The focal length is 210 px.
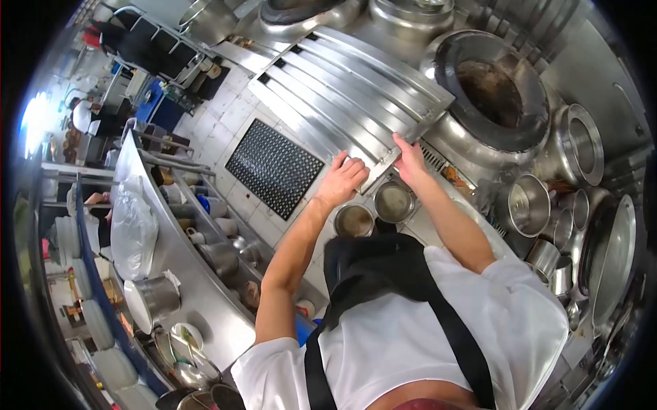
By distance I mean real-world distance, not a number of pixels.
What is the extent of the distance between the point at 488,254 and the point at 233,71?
252.3 cm

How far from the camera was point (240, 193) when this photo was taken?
1628 millimetres

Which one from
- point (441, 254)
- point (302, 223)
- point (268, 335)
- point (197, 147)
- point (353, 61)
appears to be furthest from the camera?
point (197, 147)

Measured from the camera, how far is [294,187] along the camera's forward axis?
5.029 feet

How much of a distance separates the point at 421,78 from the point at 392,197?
87.5 centimetres

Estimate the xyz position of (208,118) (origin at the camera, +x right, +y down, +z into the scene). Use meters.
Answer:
(-1.379, -0.895, 1.811)

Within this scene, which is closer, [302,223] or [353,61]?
[302,223]

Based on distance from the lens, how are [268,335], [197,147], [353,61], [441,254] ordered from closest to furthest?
[268,335]
[441,254]
[353,61]
[197,147]

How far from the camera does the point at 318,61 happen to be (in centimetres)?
63.1

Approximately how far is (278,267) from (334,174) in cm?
25.2

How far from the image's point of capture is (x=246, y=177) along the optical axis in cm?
163.1

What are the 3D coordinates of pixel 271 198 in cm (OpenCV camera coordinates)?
(-50.1, -3.2, 155.5)

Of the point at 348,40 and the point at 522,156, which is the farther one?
the point at 348,40

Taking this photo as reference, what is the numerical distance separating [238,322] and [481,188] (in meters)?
1.001

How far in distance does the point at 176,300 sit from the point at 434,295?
1.071 meters

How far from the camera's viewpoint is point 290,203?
1.525 metres

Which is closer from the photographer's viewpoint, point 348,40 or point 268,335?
point 268,335

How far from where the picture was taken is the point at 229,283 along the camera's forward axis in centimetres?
93.9

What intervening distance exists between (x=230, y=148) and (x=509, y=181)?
1971 millimetres

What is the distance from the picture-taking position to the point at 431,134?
63.8 cm

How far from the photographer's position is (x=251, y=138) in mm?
1644

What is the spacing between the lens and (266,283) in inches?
14.82

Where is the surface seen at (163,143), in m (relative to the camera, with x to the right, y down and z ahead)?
(-1.752, -0.594, 1.520)
